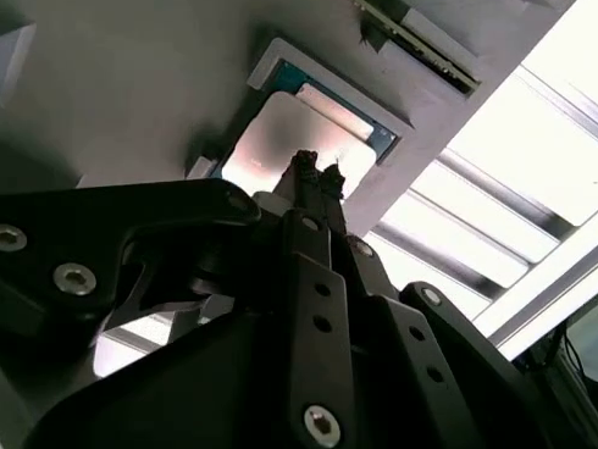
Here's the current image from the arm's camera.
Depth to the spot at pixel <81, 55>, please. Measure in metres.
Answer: 0.158 metres
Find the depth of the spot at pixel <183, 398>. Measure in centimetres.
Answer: 6.6 centimetres
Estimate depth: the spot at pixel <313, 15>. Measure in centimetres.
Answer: 15.5 centimetres
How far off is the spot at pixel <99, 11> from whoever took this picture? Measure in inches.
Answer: 6.0 inches
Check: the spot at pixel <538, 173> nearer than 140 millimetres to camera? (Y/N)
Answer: N
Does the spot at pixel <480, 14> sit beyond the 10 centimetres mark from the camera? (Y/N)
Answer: Y
